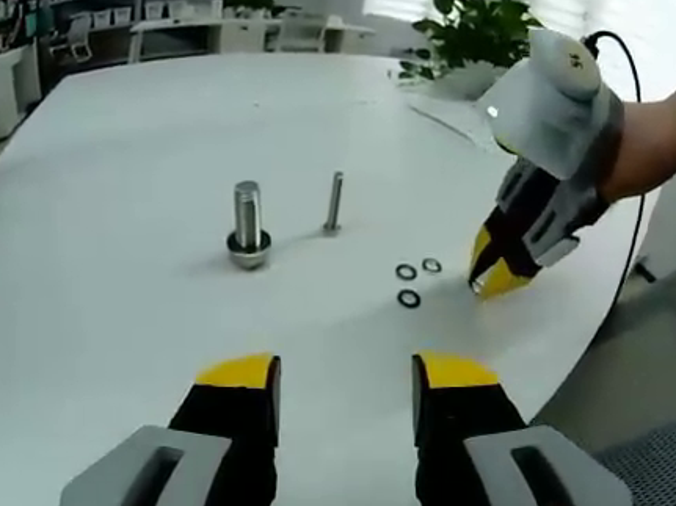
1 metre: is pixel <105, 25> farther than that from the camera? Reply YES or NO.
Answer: YES
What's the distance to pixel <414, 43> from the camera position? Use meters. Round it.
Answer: 2.9
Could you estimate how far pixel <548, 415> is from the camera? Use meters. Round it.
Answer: 0.2
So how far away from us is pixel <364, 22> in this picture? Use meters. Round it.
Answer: 3.4
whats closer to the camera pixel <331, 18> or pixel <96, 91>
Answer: pixel <96, 91>
